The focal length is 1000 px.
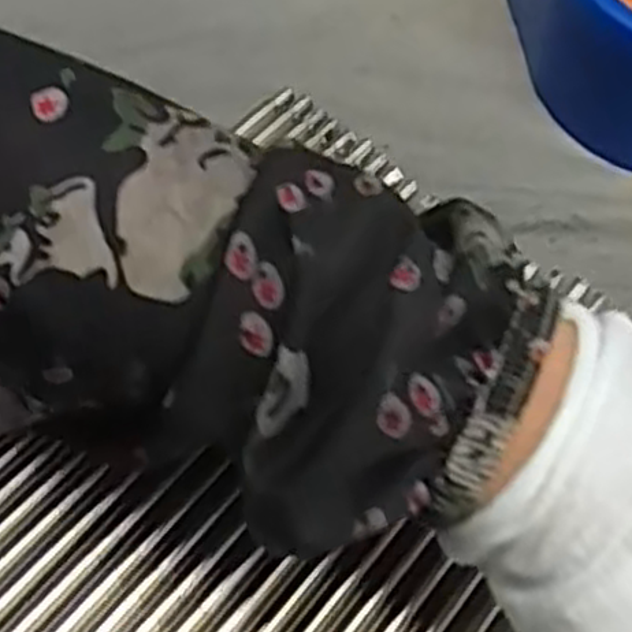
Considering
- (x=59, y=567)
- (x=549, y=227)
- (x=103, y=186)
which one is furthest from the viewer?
(x=549, y=227)

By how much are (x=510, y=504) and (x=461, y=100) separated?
0.21 m

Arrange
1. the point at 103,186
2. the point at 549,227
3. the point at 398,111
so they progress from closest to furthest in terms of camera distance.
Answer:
the point at 103,186
the point at 549,227
the point at 398,111

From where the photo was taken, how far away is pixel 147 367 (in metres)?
0.21

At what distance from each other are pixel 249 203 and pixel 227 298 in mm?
20

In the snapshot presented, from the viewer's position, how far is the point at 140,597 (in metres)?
0.27

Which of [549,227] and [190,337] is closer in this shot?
[190,337]

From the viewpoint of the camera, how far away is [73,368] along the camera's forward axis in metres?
0.21

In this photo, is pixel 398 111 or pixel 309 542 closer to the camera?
pixel 309 542

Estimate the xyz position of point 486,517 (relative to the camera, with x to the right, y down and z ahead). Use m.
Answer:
(0.034, 0.040, 0.208)

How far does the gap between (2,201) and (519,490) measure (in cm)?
11.6

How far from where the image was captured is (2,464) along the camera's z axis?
29.0 centimetres

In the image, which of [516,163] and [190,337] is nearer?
[190,337]

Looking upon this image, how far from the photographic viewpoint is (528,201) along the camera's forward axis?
33.2cm

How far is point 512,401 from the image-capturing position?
0.665 ft

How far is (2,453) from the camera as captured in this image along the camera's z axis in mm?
291

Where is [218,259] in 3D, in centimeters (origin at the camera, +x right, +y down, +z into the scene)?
(-1.9, -1.1, 19.9)

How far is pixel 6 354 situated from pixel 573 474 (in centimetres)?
11.8

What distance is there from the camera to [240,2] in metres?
0.39

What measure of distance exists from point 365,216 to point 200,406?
2.05 inches

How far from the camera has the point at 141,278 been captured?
0.643ft

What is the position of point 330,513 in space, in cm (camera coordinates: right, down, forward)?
(0.3, 3.8, 20.1)
